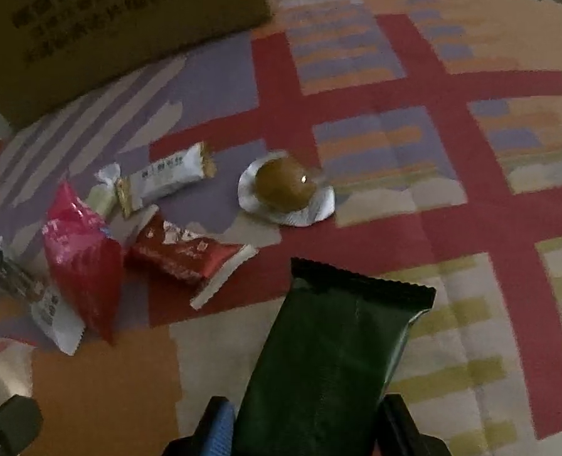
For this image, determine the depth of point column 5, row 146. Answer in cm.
It's about 27.6 cm away.
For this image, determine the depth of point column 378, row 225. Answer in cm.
It's about 16.4 cm away.
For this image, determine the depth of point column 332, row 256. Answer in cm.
It's about 16.2 cm away.
